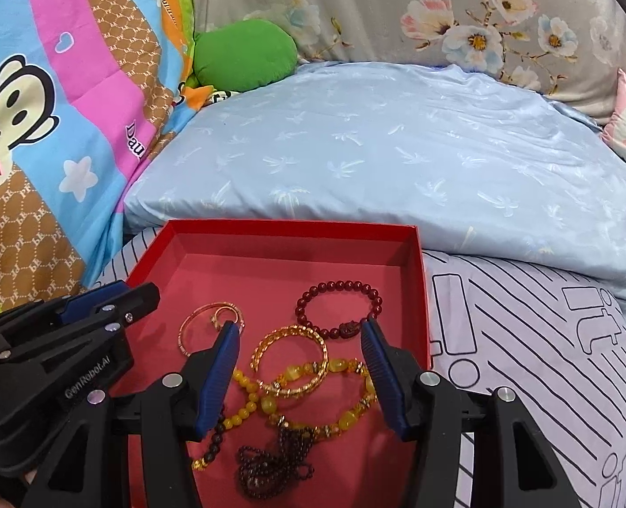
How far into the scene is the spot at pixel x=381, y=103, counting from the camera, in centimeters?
47.9 centimeters
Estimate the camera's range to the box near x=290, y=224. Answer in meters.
0.233 meters
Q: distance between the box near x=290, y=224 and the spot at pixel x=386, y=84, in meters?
0.591 meters
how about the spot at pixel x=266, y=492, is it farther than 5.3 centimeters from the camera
Yes
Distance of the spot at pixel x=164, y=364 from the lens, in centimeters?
19.5 centimeters
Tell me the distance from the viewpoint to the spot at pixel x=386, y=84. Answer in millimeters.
597 millimeters
